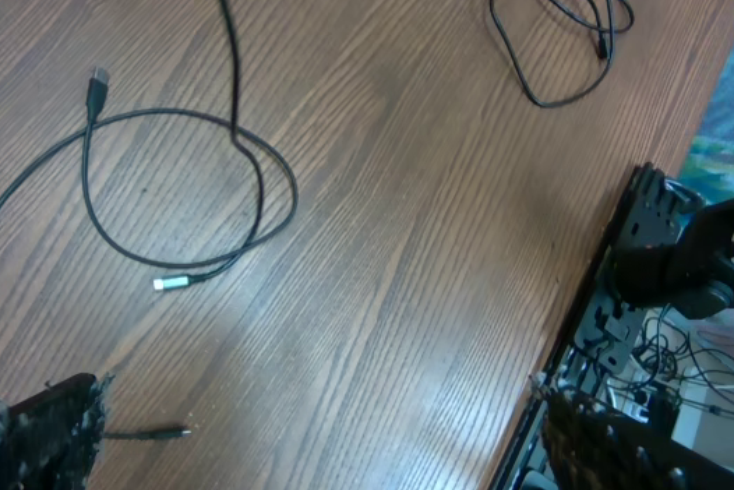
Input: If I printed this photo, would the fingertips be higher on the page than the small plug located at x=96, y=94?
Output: no
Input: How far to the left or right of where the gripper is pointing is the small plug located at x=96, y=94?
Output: left: 21.0 cm
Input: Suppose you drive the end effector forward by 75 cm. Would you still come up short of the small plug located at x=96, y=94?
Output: no
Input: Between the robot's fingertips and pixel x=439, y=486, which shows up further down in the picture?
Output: pixel x=439, y=486
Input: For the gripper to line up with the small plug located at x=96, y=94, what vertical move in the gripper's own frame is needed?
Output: up: 1.3 cm
